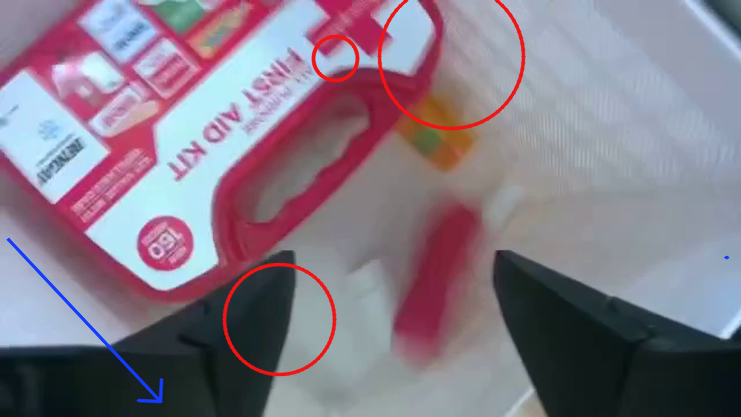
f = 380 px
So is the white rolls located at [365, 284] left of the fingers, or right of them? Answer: left
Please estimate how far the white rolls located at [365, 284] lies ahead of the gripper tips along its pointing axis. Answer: 17.2cm
